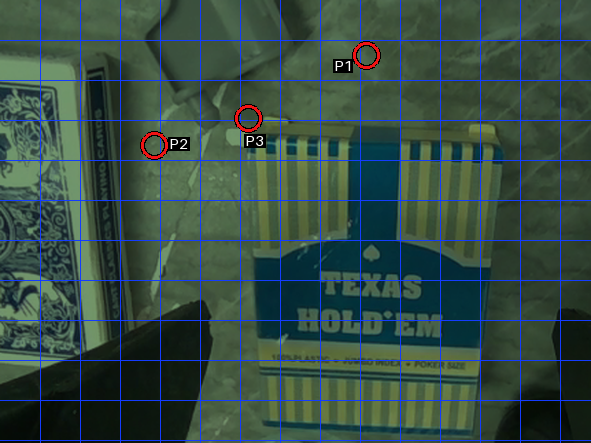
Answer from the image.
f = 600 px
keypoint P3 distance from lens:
17 cm
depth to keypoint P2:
18 cm
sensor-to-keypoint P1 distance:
16 cm
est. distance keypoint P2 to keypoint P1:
7 cm
